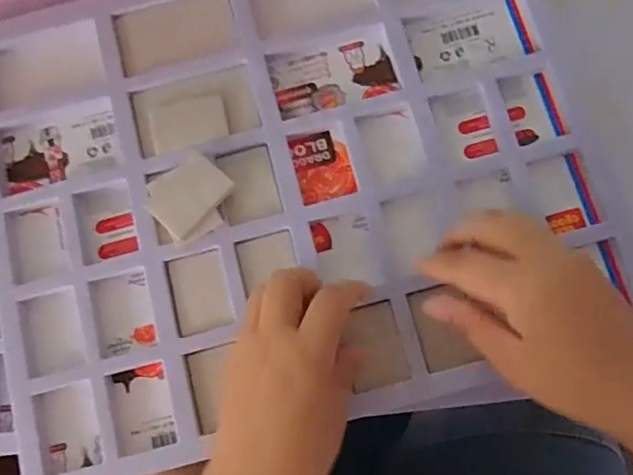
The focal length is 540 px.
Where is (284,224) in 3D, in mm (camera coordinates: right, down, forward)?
(-22, -7, 369)

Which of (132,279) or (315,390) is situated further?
(132,279)

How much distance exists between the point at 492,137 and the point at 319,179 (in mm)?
127

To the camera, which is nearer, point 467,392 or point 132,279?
point 467,392

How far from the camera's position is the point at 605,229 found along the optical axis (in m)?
0.354

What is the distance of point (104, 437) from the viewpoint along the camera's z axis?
351 mm

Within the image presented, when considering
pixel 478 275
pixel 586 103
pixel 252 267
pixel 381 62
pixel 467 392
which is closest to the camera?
pixel 478 275

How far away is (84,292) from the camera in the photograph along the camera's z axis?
37.1 cm

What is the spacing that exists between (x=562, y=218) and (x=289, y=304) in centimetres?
20.1

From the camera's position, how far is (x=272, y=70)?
0.411m

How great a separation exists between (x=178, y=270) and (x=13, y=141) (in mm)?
170

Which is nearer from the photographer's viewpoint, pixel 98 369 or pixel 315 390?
pixel 315 390

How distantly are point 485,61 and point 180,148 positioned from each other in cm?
23.1

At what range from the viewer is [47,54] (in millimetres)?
436

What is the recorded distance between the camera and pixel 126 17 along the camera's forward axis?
0.419 m

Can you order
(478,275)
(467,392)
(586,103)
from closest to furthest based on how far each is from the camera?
(478,275), (467,392), (586,103)

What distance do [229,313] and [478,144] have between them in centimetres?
21.2

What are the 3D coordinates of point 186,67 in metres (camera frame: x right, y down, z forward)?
(-0.095, -0.123, 0.405)

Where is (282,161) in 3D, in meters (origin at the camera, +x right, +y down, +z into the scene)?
(-0.023, -0.053, 0.382)

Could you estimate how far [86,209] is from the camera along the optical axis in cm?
39.1

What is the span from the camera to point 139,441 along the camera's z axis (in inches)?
13.88

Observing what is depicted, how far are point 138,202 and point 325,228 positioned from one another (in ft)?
0.433

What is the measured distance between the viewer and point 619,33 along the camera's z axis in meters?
0.442
